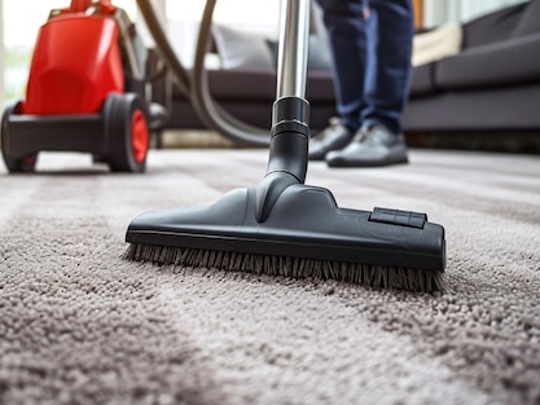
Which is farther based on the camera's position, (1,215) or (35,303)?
(1,215)

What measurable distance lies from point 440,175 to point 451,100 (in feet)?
5.02

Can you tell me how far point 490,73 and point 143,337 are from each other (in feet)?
7.81

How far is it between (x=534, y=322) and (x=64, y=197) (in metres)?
0.74

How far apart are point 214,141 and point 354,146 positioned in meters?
2.08

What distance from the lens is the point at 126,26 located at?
1373 millimetres

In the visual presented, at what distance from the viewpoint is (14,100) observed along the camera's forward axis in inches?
51.4

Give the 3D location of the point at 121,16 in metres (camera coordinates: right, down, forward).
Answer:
(-0.36, -0.46, 1.34)

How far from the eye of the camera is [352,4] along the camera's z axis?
5.37ft

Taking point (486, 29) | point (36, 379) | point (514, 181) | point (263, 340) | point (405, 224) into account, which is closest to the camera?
point (36, 379)

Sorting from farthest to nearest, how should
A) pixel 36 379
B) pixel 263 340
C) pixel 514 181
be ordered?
pixel 514 181 → pixel 263 340 → pixel 36 379

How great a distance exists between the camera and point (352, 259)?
370 mm

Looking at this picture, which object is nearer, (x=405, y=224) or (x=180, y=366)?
(x=180, y=366)

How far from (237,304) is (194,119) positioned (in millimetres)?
2848

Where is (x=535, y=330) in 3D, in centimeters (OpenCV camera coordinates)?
(14, 7, 30)

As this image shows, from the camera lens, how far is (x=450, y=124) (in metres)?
2.78

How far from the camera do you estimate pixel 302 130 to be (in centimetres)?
49

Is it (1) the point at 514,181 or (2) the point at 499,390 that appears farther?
(1) the point at 514,181

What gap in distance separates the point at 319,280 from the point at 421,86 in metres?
2.68

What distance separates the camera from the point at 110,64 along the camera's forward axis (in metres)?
1.30

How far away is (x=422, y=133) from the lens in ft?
11.7

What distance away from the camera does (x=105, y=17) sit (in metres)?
1.27

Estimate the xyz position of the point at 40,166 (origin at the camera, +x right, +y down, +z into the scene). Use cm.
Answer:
(-70, -11, 168)
